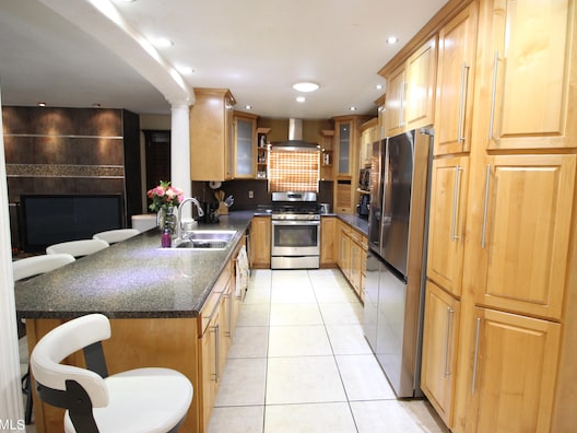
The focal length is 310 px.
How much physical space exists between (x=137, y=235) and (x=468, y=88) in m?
2.97

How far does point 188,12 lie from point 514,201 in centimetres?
207

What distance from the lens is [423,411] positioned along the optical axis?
1.94 m

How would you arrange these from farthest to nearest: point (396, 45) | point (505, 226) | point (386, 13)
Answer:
1. point (396, 45)
2. point (386, 13)
3. point (505, 226)

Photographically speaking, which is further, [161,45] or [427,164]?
[161,45]

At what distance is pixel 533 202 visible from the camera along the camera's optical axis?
1.34 meters

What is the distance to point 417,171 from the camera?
1.86m

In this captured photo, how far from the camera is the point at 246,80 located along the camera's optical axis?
3148mm

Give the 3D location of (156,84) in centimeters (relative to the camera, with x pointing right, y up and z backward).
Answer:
(-124, 124, -294)

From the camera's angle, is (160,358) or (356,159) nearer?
(160,358)

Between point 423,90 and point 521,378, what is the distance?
167cm

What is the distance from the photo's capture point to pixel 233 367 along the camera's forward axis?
239 centimetres

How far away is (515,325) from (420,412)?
0.91m

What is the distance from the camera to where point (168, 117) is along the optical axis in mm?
5345

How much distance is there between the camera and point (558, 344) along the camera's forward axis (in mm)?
1341

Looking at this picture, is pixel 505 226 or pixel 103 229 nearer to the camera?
pixel 505 226

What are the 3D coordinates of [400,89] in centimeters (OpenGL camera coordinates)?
(85, 97, -230)

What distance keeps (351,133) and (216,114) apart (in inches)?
85.0

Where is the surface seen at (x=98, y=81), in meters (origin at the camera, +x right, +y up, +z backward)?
(-2.07, 1.48, -3.44)

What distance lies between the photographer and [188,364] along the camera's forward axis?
1.44 m

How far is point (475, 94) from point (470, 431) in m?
1.70

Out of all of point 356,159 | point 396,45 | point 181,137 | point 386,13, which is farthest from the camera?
point 356,159

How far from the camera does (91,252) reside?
2610mm
